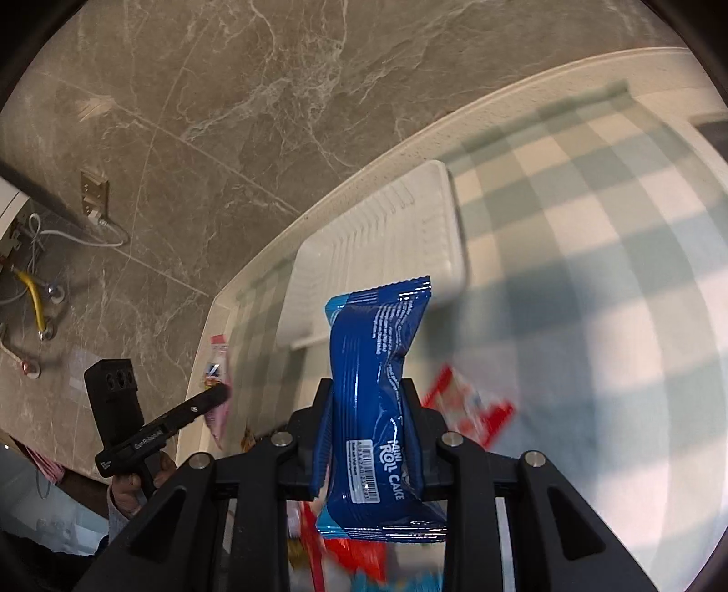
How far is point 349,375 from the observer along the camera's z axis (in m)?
0.11

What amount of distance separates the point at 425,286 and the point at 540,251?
134 mm

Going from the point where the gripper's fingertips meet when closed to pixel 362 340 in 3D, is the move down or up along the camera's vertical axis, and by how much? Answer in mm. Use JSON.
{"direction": "up", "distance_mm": 25}

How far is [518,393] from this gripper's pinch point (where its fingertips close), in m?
0.12

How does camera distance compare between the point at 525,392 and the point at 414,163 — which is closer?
the point at 525,392

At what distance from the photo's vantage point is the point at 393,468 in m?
0.09

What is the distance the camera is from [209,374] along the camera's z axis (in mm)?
247

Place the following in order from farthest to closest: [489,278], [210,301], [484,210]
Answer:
[210,301]
[484,210]
[489,278]

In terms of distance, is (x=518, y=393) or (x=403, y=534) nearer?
(x=403, y=534)

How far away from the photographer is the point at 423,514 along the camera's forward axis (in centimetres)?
7.9

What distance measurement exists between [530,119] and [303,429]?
0.37 m

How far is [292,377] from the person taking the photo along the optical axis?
0.38 metres

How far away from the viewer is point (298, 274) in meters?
0.43

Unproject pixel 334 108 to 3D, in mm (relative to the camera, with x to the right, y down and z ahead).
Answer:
(-38, -246, 268)

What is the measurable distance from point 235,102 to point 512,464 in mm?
417

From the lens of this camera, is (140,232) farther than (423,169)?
Yes

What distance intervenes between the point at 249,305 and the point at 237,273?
81mm

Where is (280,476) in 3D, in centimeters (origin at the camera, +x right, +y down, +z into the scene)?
(-2.3, 4.5, 6.4)

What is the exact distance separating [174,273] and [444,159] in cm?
70.2

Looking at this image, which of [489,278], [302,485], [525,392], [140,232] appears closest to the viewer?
[302,485]

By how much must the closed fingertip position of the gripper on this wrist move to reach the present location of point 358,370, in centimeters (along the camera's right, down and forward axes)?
(-0.4, -1.3, -1.8)

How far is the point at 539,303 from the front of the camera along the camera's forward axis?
0.595ft

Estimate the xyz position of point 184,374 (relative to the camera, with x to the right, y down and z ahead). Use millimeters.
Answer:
(-482, 163, 613)

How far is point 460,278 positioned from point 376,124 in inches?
8.94

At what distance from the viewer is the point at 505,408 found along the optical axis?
0.16 m

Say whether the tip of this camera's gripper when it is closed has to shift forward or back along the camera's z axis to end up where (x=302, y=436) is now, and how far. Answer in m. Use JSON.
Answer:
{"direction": "back", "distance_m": 0.049}

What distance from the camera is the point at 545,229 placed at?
194 millimetres
